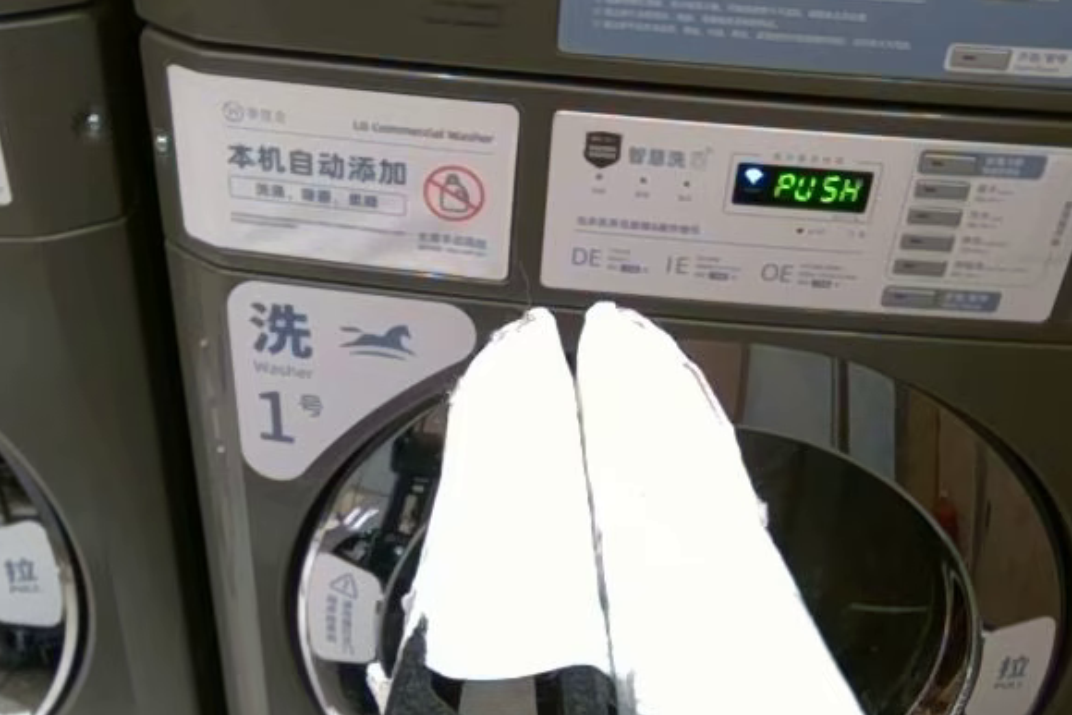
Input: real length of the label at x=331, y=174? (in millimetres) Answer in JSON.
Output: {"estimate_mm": 190}
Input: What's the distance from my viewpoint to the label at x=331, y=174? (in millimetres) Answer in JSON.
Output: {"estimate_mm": 657}
